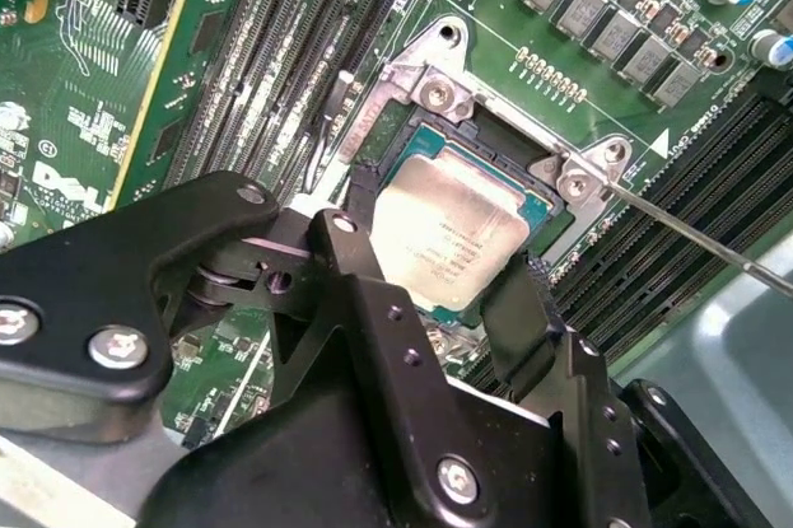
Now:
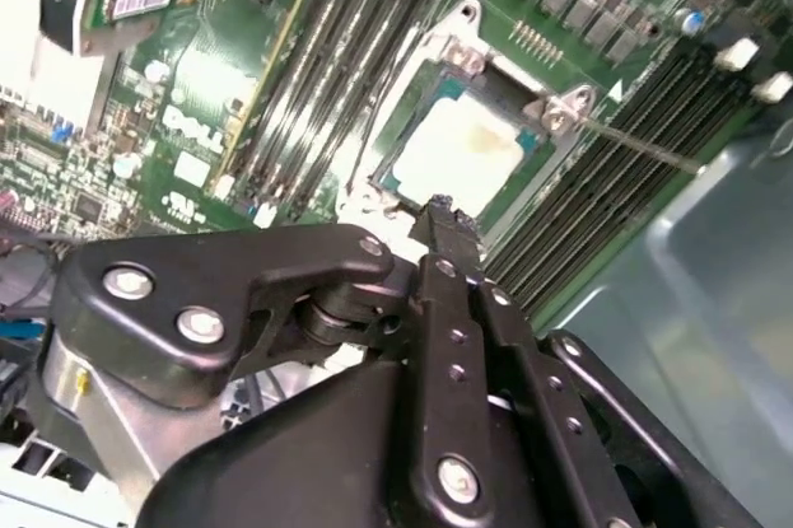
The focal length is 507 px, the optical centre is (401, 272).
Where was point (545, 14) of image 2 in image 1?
[562, 38]
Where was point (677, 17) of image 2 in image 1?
[757, 41]
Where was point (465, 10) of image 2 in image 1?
[444, 32]
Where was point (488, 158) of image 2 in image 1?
[481, 235]
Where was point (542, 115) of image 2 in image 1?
[557, 177]
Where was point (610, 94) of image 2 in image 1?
[652, 149]
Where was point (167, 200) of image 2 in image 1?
hidden
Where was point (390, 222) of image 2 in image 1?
hidden
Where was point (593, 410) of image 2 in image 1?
on the gripper
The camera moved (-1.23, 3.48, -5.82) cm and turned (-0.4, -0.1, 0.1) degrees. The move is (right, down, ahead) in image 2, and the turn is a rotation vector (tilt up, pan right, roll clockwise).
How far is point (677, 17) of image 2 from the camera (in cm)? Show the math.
Same point in image 1: (757, 41)
Lens distortion: small
Without the rotation = (757, 41) rotated by (0.4, 0.1, -0.1) degrees = (759, 36)
Parallax in x = 759 - 677 = 82 px
Pixels from centre = 759 - 401 = 358 px
Depth = (focal length × move right - pixels from centre × move ahead) / parallax = (507 × (-1.23) - 358 × (-5.82)) / 82 = (-623.61 - (-2083.56)) / 82 = 1459.95 / 82 = 17.8 cm
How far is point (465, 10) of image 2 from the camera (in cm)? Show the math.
Same point in image 1: (444, 32)
Lens distortion: small
Without the rotation = (444, 32) rotated by (0.4, 0.1, -0.1) degrees = (445, 28)
Parallax in x = 445 - 465 = -20 px
Pixels from centre = 445 - 401 = 44 px
Depth = (focal length × move right - pixels from centre × move ahead) / parallax = (507 × (-1.23) - 44 × (-5.82)) / (-20) = (-623.61 - (-256.08)) / (-20) = -367.53 / (-20) = 18.4 cm
